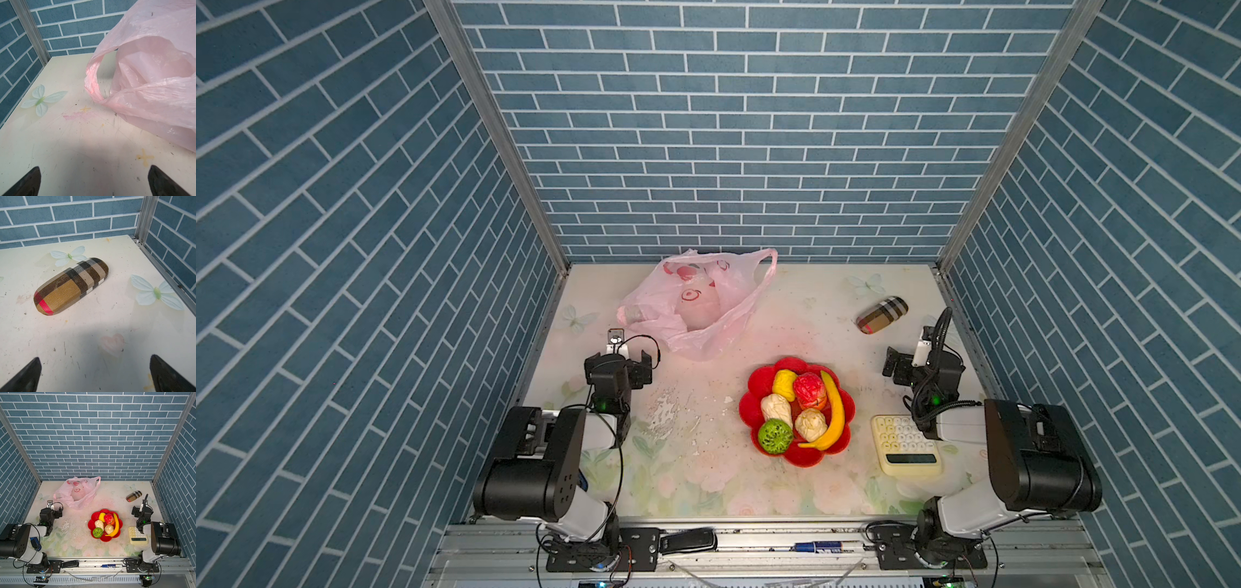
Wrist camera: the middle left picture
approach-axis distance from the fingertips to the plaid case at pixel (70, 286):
0.126 meters
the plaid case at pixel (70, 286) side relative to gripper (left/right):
left
